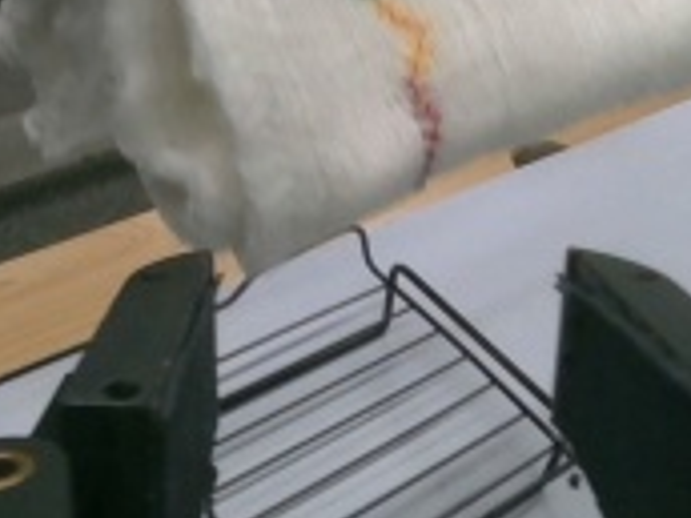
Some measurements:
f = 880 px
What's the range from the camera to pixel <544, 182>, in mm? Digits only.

527

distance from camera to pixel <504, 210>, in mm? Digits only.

504

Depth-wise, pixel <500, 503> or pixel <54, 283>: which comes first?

pixel <500, 503>

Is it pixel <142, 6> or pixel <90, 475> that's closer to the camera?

pixel <90, 475>

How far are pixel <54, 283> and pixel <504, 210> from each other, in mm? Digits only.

253

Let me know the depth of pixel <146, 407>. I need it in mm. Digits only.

72

